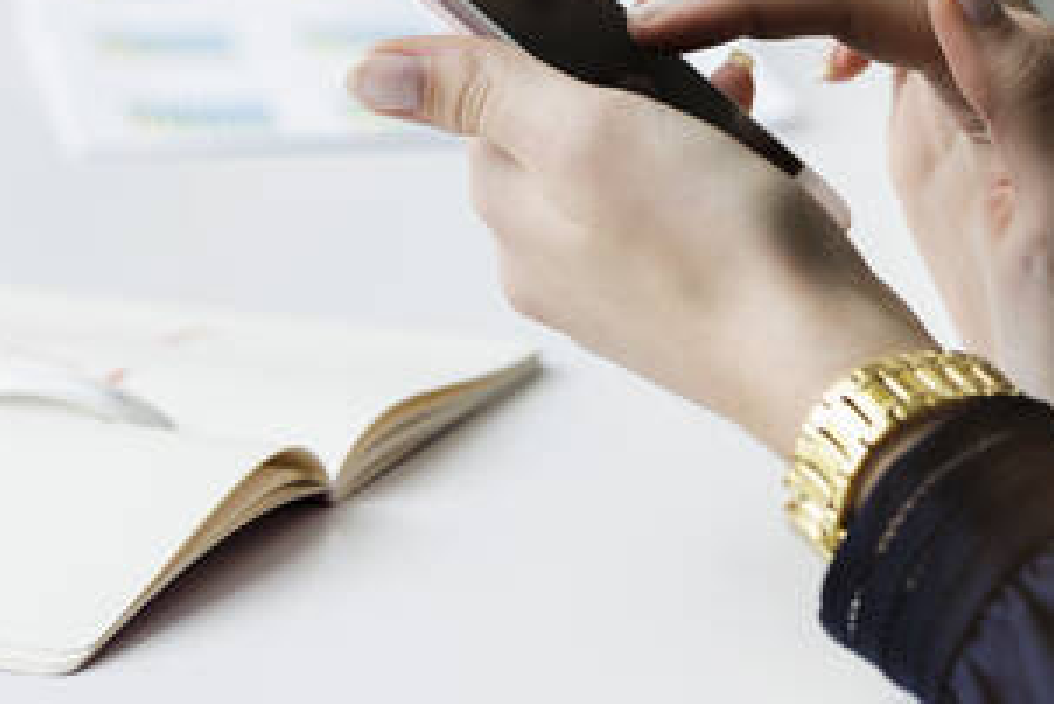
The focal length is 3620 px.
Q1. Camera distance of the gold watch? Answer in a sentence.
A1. From where the picture was taken, the gold watch is about 65.4 centimetres away.

